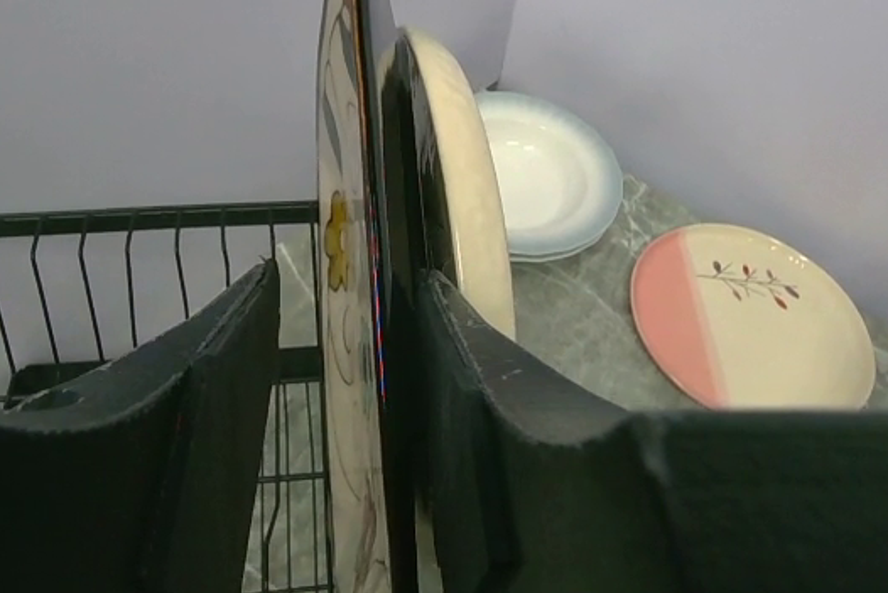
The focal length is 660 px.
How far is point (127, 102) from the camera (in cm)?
42.3
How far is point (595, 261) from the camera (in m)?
0.636
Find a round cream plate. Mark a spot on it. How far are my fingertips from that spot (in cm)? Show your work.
Where the fingertips would meet: at (347, 282), depth ≈ 14.9 cm
Round cream plate: at (741, 318), depth ≈ 59.4 cm
Ahead = object depth − fingertip depth = 59.4 − 14.9 = 44.5 cm
Right of the fingertips ≈ 33.9 cm
Down from the fingertips ≈ 8.6 cm
Straight-line distance = √(ahead² + right² + down²) = √(44.5² + 33.9² + 8.6²) = 56.6 cm
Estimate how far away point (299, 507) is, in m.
0.483
